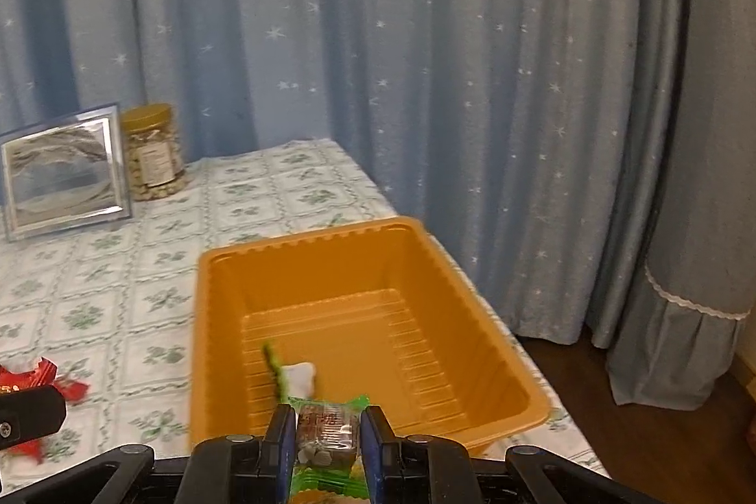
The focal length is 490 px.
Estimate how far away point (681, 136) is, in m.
0.885
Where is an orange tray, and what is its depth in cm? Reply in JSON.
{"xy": [366, 301], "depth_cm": 47.0}
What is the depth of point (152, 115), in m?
0.669
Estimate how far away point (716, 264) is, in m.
0.908
